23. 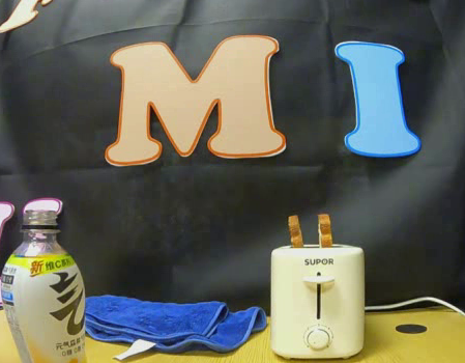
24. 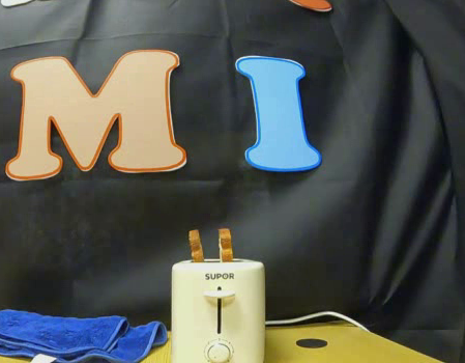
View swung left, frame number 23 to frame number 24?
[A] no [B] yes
[A]
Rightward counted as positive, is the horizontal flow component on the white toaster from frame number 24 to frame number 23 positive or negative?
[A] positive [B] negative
[A]
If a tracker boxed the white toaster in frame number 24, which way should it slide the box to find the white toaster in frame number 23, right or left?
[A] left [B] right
[B]
